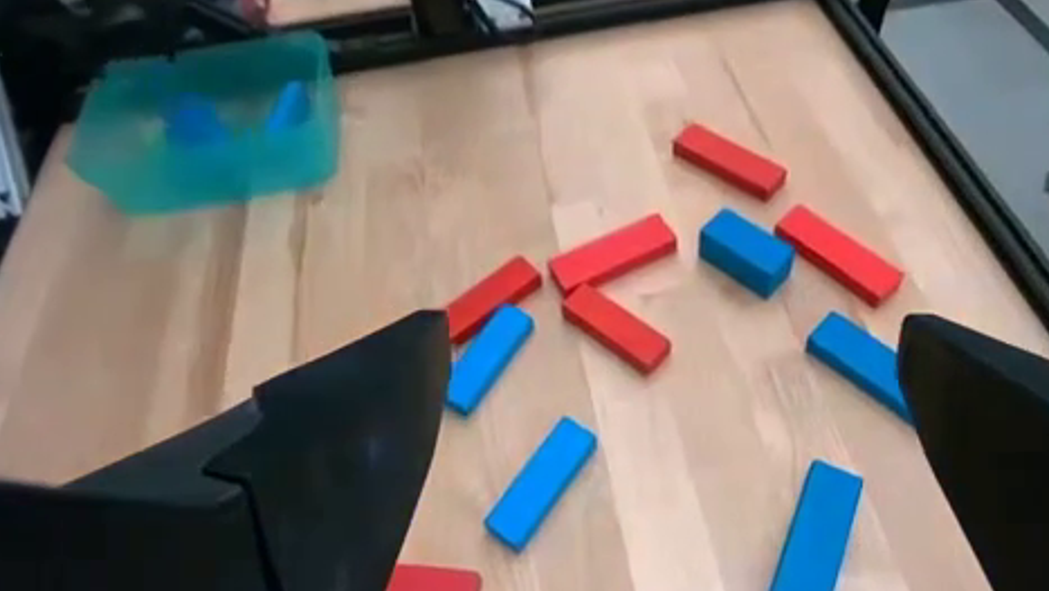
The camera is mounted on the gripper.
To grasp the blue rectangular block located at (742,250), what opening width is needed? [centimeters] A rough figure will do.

It's about 4 centimeters across.

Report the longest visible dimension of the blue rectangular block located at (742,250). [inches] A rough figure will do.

I'd say 3 inches.

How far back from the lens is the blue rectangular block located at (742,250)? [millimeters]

492 millimeters or so.

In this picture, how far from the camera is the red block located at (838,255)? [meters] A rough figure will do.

Maybe 0.50 meters.

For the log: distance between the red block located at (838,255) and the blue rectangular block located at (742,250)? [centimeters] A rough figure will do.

They're about 7 centimeters apart.

